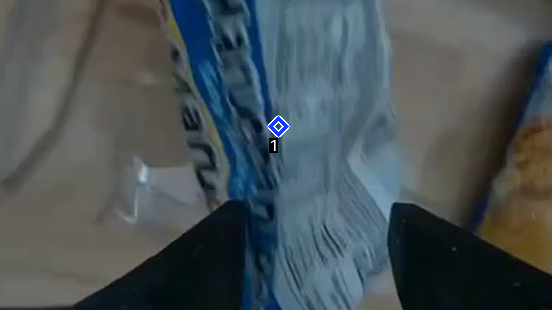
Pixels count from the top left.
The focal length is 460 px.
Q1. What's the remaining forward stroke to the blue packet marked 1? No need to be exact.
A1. 13 mm.

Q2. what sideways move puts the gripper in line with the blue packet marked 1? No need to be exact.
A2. Left by 11 mm.

